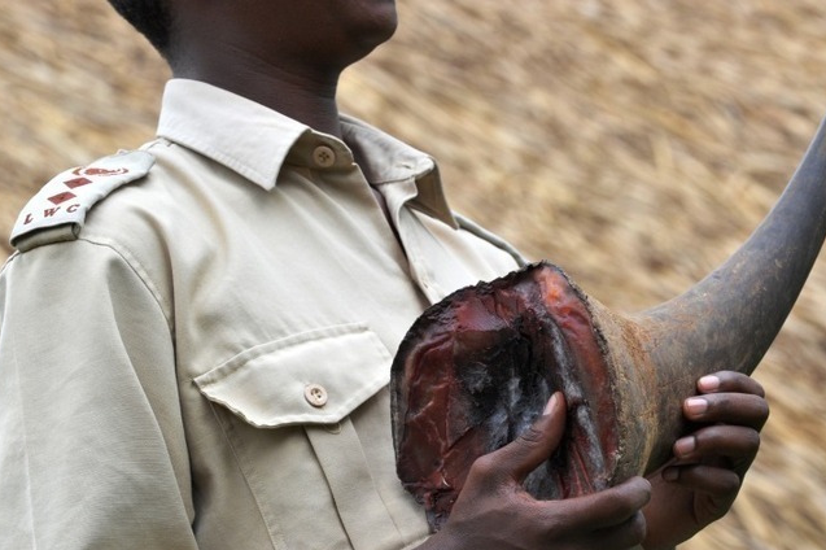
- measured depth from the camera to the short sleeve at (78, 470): 1.29 meters
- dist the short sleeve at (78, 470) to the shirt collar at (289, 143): 0.30 meters
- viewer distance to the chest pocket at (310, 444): 1.36 meters
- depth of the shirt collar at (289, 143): 1.48 meters
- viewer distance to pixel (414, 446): 1.35 meters
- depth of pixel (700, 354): 1.42 meters
